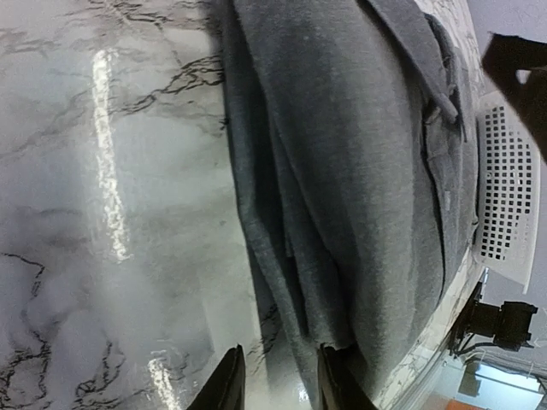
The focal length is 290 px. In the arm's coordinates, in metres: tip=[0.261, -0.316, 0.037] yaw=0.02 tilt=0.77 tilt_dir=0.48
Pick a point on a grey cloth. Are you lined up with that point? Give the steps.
Grey cloth: pixel (355, 205)
Going straight down, the gripper lands at: (235, 328)
Error right in the image: about 0.012 m
Error up in the image: about 0.055 m
Image right, in the arm's axes = (cos(yaw), sin(yaw)) = (cos(0.02), sin(0.02)) = (1.000, 0.020)
Image up, in the arm's axes = (-sin(yaw), cos(yaw)) = (-0.020, 1.000)
Move = error right * image right + error up * image up = 0.012 * (1.000, 0.020) + 0.055 * (-0.020, 1.000) = (0.011, 0.055) m
Target = tip + move = (0.261, -0.316) + (0.011, 0.055) = (0.272, -0.261) m
Length of the move = sqrt(0.011^2 + 0.055^2) = 0.056 m
Lined up (within 0.02 m)? 0.056 >= 0.02, so no
